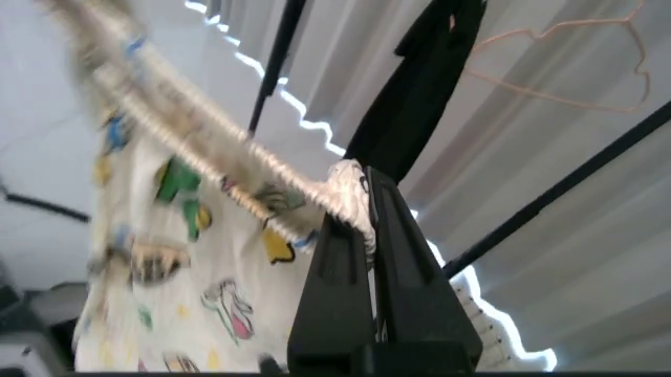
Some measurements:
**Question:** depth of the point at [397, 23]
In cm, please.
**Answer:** 107.8 centimeters

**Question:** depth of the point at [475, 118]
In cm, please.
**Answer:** 102.6 centimeters

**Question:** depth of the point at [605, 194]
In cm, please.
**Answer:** 86.1 centimeters

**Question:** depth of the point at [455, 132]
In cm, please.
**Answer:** 107.8 centimeters

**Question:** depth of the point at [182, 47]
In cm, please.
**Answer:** 165.4 centimeters

